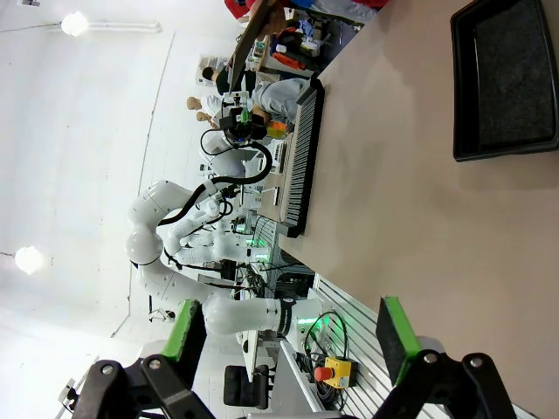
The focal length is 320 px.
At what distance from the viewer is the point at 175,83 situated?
183.34 inches

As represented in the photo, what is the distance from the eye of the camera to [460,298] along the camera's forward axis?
28.9 centimetres

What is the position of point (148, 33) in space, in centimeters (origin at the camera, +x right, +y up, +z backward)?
(-228.1, 317.7, -442.6)

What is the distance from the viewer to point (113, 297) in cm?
487.3

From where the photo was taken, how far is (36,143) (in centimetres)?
418.1

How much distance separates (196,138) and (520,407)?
5139 mm

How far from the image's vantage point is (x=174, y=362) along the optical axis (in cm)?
9.8

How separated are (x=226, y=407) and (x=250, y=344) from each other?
1.523 metres

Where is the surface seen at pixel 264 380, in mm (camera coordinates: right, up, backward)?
(-156, -1486, -2611)

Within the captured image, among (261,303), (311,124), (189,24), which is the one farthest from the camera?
(189,24)

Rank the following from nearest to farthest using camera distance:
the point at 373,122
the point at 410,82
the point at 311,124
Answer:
the point at 410,82 < the point at 373,122 < the point at 311,124

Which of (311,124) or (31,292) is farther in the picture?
(31,292)

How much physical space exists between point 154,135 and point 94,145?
1.060m

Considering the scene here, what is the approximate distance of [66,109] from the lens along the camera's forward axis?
14.003 feet

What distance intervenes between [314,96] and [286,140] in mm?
1310

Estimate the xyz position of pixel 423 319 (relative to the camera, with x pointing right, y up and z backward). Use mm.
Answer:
(175, -125, -346)

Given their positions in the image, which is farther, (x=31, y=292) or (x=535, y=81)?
(x=31, y=292)

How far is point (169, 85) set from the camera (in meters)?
4.640

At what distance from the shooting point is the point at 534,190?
0.211 m

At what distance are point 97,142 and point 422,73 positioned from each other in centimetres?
532.0

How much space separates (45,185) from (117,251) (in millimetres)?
1782

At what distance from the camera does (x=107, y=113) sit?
14.652ft

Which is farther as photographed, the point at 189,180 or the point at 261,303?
the point at 189,180
